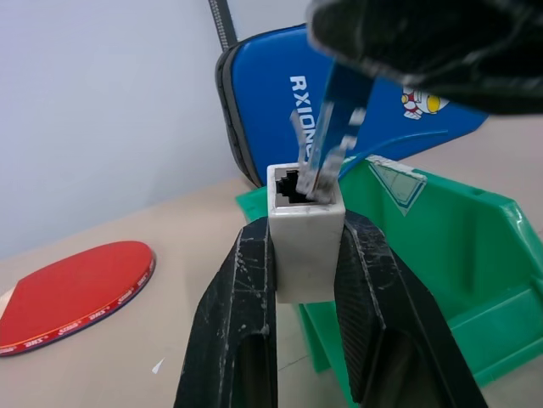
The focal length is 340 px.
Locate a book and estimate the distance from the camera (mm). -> no book in this image
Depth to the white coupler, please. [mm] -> about 79 mm
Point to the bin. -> column 474, row 254
